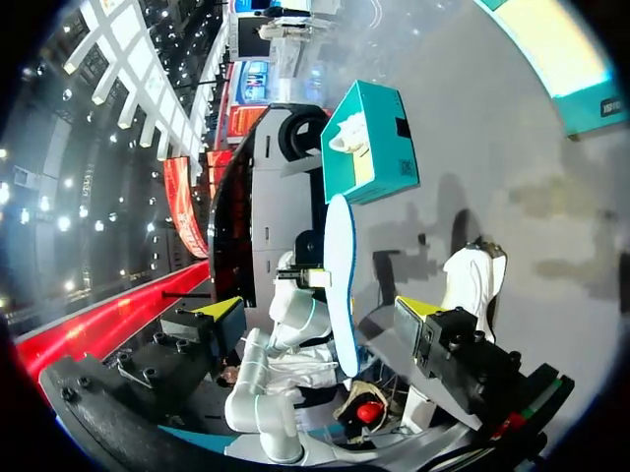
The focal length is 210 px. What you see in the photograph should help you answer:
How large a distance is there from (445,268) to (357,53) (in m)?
3.09

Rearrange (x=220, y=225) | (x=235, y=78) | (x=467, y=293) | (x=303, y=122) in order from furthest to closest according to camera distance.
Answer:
1. (x=235, y=78)
2. (x=303, y=122)
3. (x=220, y=225)
4. (x=467, y=293)

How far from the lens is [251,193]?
255.7cm

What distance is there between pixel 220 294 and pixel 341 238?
8.913ft

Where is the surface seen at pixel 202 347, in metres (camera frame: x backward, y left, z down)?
(-0.066, 0.047, 0.050)

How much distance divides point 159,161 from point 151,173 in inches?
24.16

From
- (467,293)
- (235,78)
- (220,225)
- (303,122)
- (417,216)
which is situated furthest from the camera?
(235,78)

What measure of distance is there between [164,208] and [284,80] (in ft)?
19.64

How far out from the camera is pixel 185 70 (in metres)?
5.15

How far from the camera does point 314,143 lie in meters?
2.80

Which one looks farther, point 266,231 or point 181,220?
point 181,220

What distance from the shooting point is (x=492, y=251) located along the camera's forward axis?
285 mm

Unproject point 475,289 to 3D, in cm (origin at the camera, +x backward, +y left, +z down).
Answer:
(-24.5, -24.6, 9.8)

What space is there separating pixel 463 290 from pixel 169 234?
7.94 m

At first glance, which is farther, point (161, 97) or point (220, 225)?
point (161, 97)

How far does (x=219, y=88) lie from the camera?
642.7 cm

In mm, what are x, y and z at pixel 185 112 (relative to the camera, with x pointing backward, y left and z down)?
(-5972, 5084, -4411)

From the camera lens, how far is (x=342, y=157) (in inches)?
32.35

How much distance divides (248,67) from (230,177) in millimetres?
6988

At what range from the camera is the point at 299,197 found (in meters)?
2.71

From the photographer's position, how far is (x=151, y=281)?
500.9cm

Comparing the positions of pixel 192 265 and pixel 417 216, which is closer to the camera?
pixel 417 216

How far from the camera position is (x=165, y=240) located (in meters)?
5.93
